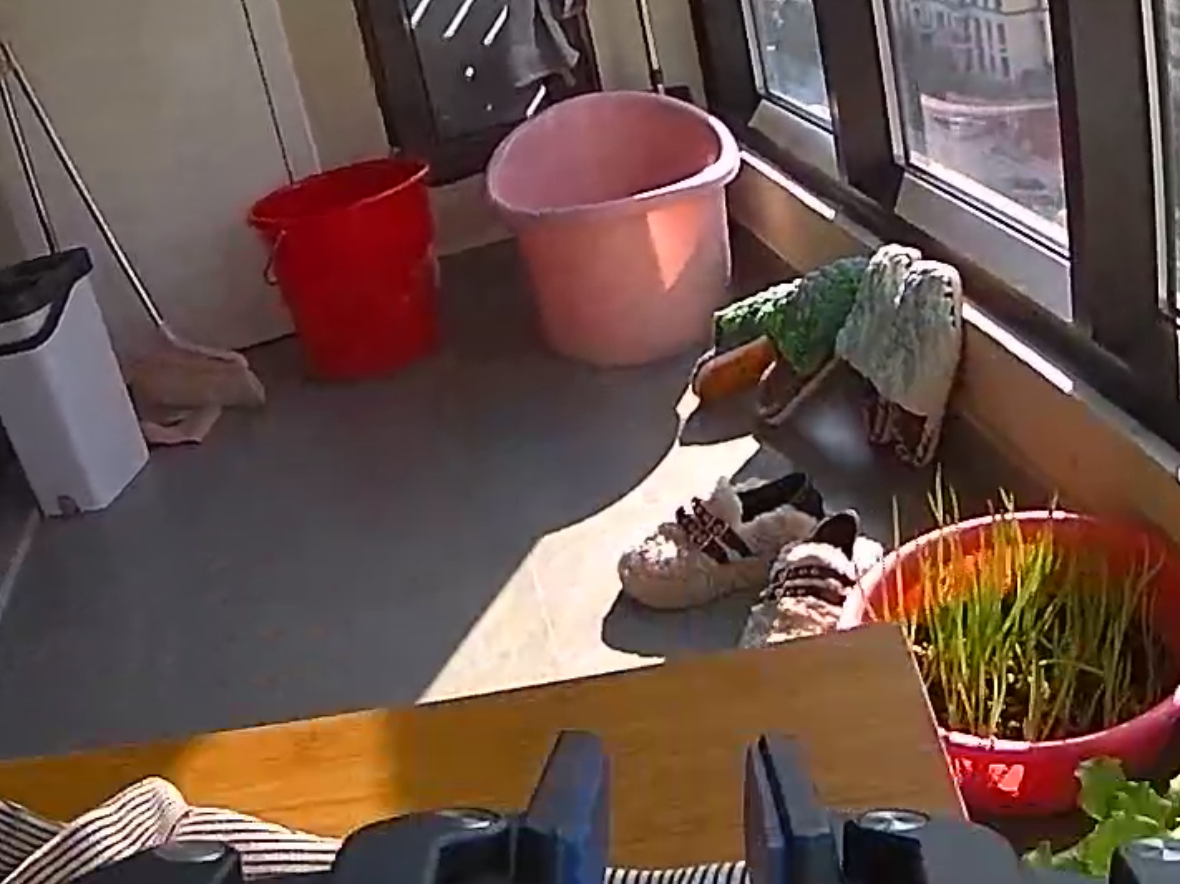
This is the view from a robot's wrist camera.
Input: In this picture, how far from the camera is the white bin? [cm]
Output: 177cm
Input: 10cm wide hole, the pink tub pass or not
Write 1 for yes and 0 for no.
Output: 0
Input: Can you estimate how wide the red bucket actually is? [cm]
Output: 29cm
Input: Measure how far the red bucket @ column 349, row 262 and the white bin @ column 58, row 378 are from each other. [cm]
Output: 54cm
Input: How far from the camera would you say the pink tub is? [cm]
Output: 188cm
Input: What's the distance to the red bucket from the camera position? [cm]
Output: 205cm
